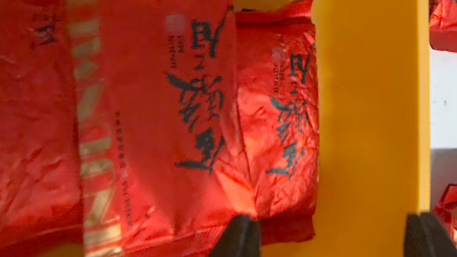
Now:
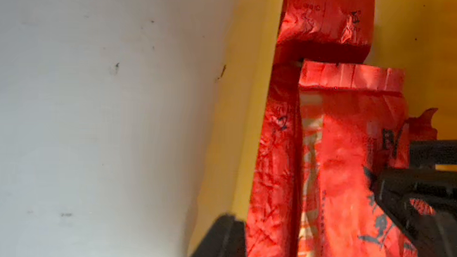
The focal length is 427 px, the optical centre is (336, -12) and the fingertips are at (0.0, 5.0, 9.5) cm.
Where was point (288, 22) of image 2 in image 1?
out of view
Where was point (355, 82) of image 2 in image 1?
out of view
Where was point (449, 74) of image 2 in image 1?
out of view
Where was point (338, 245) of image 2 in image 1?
[149, 179]
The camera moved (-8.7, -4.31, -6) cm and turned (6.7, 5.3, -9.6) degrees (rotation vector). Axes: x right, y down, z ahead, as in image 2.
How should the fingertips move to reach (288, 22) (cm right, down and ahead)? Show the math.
Same point in image 1: out of view, so can't triangulate
Estimated depth ≈ 19.6 cm
Right of the camera = (x − centre x) × depth / focal length = (288 − 336) × 19.6 / 427 = -2.2 cm
Down from the camera = (y − centre y) × depth / focal length = (22 − (-12)) × 19.6 / 427 = 1.6 cm
From the fingertips = (right, down, depth) − fingertips = (-2.2, 1.6, 19.6) − (0.0, 5.0, 9.5) = (-2.2, -3.4, 10.1) cm
Is that point where the fingertips would close? no
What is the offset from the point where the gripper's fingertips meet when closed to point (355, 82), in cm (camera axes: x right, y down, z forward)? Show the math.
Same point in image 1: out of view, so can't triangulate
Estimated depth ≈ 20.3 cm
Right of the camera ≈ 0.9 cm
Down from the camera ≈ 4.2 cm
From the fingertips = (right, down, depth) − fingertips = (0.9, 4.2, 20.3) − (0.0, 5.0, 9.5) = (0.9, -0.8, 10.8) cm
Is that point where the fingertips would close? no
